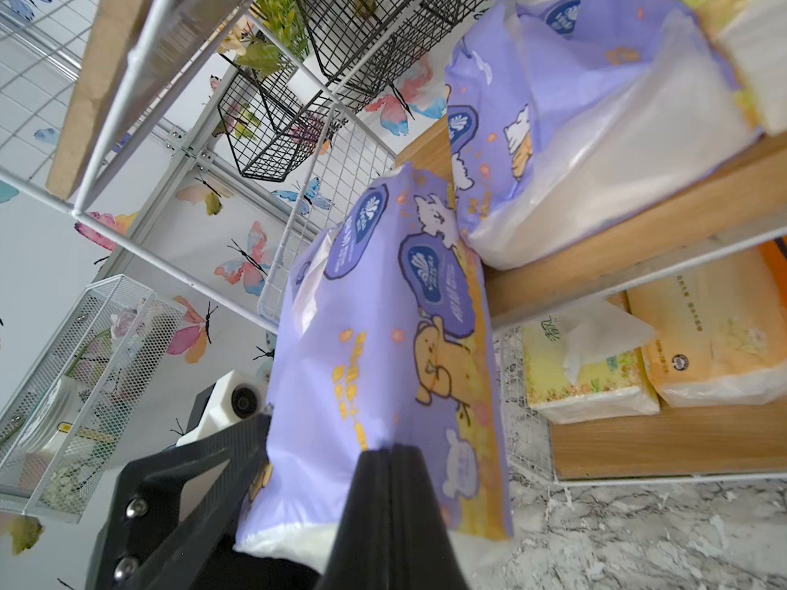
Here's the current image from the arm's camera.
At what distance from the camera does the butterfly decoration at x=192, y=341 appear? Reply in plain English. That's 28.8 inches.
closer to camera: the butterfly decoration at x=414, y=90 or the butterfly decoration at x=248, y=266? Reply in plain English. The butterfly decoration at x=414, y=90 is nearer the lens.
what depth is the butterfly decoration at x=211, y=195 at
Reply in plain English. 31.7 inches or so.
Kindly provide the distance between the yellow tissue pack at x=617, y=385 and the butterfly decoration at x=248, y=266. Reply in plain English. roughly 27.7 inches
